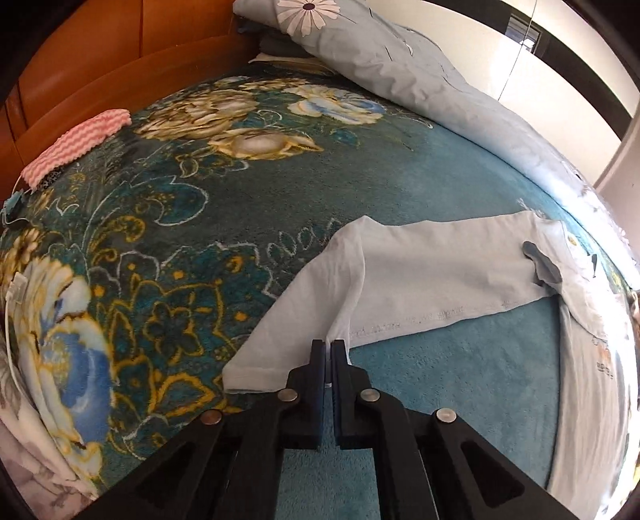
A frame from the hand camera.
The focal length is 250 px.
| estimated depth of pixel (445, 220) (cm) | 22.0 |
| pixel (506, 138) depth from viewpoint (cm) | 33.7 |
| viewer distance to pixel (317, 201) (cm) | 20.2 |
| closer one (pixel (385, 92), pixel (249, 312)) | pixel (249, 312) |
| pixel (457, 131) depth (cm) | 37.7 |
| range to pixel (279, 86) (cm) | 37.4 |
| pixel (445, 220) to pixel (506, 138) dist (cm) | 36.6 |
